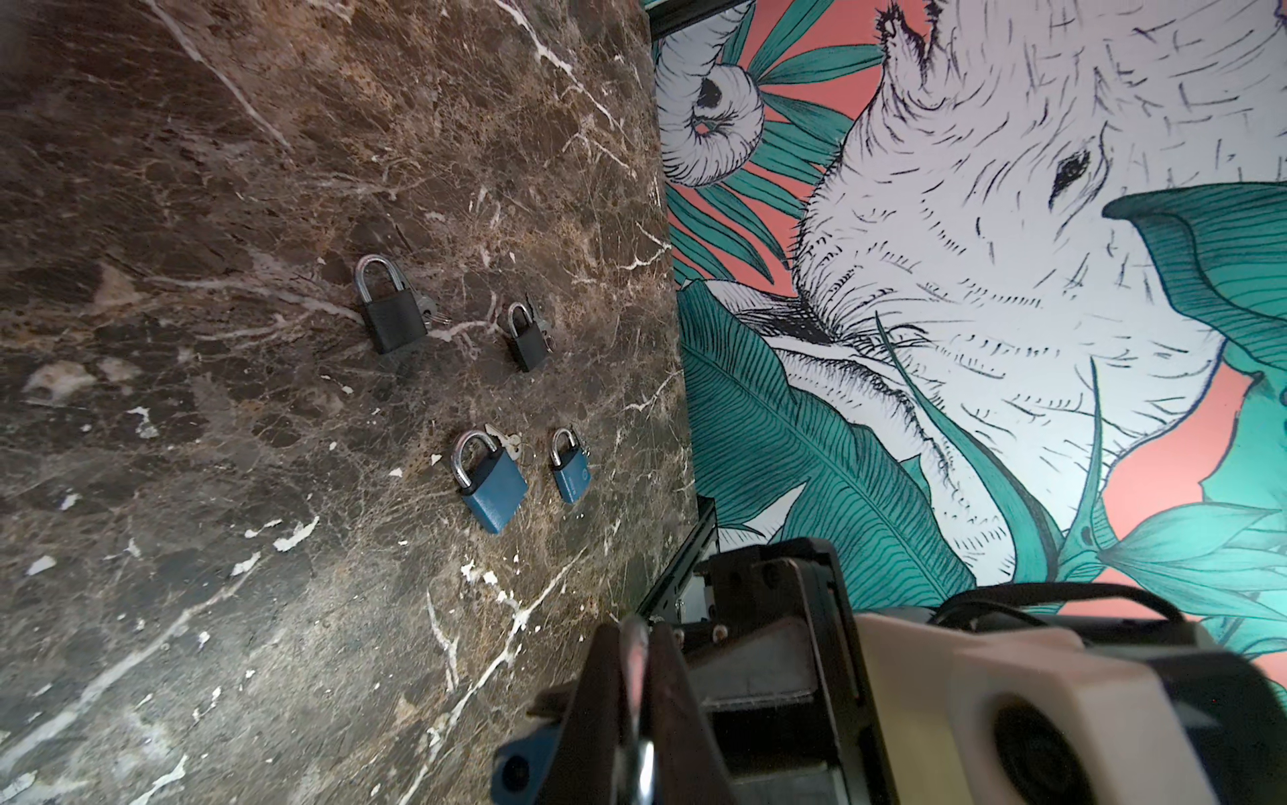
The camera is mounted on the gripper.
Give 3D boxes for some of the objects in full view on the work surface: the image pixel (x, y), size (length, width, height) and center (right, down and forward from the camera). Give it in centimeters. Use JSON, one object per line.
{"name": "blue padlock", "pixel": [497, 488], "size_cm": [5.7, 4.3, 1.7], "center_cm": [-11.3, 5.2, 32.4]}

